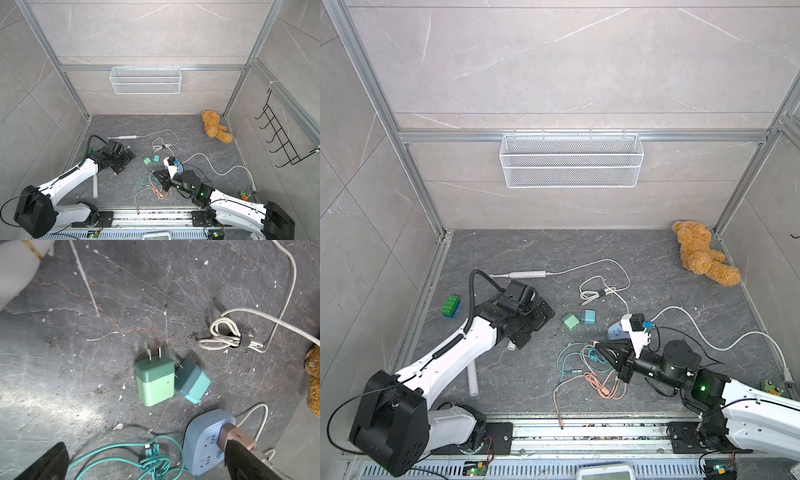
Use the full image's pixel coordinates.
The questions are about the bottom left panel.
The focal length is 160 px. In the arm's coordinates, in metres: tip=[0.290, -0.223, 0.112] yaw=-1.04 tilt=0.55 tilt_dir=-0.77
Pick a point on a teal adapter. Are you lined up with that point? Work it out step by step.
Teal adapter: pixel (193, 383)
Where the gripper would land: (100, 384)
Offset right in the image ≈ 0.109 m
Offset up in the image ≈ -0.014 m
Image right, in the arm's axes = (cos(yaw), sin(yaw)) = (cos(-1.04), sin(-1.04)) = (0.506, -0.862)
Image up, in the arm's axes = (-sin(yaw), cos(yaw)) = (0.862, 0.506)
Move = offset right × image right + offset up × image up = 0.109 × (0.506, -0.862) + (-0.014) × (0.862, 0.506) = (0.043, -0.101) m
Target = tip + move = (0.290, -0.223) + (0.043, -0.101) = (0.333, -0.324) m
Length of the move = √(0.043² + (-0.101)²) = 0.110 m
Lined up (within 0.02 m)? 0.110 ≥ 0.02, so no
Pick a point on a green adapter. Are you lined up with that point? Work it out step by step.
Green adapter: pixel (154, 381)
Where the gripper would land: (100, 384)
Offset right in the image ≈ 0.051 m
Offset up in the image ≈ 0.002 m
Image right, in the arm's axes = (cos(yaw), sin(yaw)) = (cos(-1.04), sin(-1.04)) = (0.506, -0.862)
Image up, in the arm's axes = (-sin(yaw), cos(yaw)) = (0.862, 0.506)
Move = offset right × image right + offset up × image up = 0.051 × (0.506, -0.862) + 0.002 × (0.862, 0.506) = (0.028, -0.043) m
Target = tip + move = (0.290, -0.223) + (0.028, -0.043) = (0.318, -0.266) m
Length of the move = √(0.028² + (-0.043)²) = 0.051 m
Lined up (within 0.02 m)? 0.051 ≥ 0.02, so no
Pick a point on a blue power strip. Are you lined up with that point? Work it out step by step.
Blue power strip: pixel (201, 449)
Where the gripper would land: (100, 384)
Offset right in the image ≈ 0.139 m
Offset up in the image ≈ -0.129 m
Image right, in the arm's axes = (cos(yaw), sin(yaw)) = (cos(-1.04), sin(-1.04)) = (0.506, -0.862)
Image up, in the arm's axes = (-sin(yaw), cos(yaw)) = (0.862, 0.506)
Move = offset right × image right + offset up × image up = 0.139 × (0.506, -0.862) + (-0.129) × (0.862, 0.506) = (-0.041, -0.185) m
Target = tip + move = (0.290, -0.223) + (-0.041, -0.185) = (0.249, -0.408) m
Length of the move = √((-0.041)² + (-0.185)²) = 0.189 m
Lined up (within 0.02 m)? 0.189 ≥ 0.02, so no
